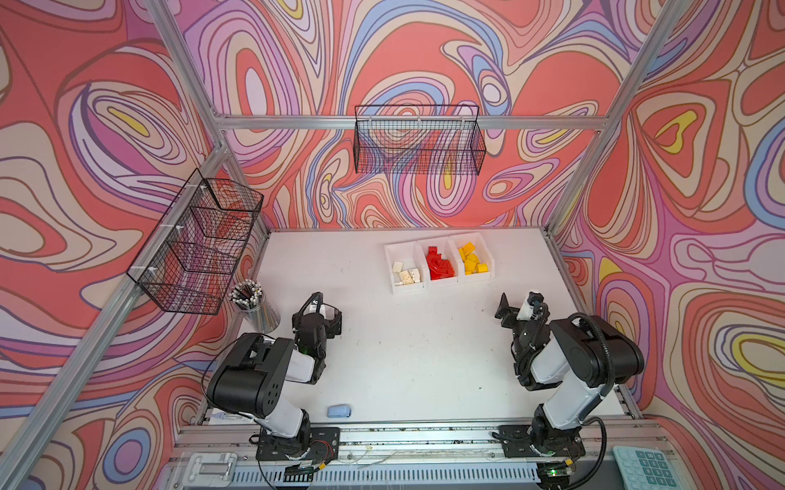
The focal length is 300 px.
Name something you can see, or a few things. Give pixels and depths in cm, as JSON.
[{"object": "white lego brick held", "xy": [406, 278], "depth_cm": 106.4}, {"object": "blue eraser block", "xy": [333, 411], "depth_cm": 78.3}, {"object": "metal cup of pens", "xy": [247, 296], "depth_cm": 85.4}, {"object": "green calculator", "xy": [640, 468], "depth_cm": 69.9}]
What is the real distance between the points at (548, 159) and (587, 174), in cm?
15.0
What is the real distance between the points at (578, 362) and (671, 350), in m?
0.417
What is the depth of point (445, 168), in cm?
109.9
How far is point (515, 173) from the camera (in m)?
1.097
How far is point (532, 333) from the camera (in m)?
0.713
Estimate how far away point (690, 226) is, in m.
0.684
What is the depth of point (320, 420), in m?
0.796
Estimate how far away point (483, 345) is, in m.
0.918
